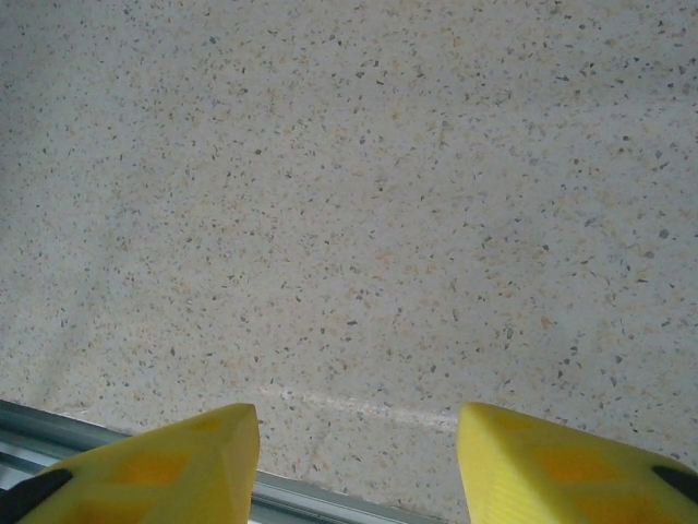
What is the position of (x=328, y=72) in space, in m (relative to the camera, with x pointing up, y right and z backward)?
(0.104, -0.012, -0.228)

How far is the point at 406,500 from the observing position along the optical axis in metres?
0.23

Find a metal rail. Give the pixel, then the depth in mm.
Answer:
(327,504), 245 mm

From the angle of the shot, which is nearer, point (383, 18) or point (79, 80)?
point (383, 18)

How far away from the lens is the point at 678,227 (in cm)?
17.8

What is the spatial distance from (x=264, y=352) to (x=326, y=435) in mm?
59

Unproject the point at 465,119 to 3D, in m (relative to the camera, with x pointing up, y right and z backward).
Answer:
(0.071, 0.055, -0.206)

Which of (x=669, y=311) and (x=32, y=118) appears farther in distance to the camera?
(x=32, y=118)

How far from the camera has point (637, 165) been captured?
18.2 cm

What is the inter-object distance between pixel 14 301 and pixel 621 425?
40.2 cm

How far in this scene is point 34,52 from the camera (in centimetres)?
30.2

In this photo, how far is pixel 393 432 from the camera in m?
0.23

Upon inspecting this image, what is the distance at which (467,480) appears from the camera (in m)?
0.09

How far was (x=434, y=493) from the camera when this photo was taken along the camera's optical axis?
21.9 centimetres

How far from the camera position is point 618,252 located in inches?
7.33

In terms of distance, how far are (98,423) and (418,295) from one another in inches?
9.70

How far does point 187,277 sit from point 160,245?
0.094 ft

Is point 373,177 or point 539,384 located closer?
point 539,384
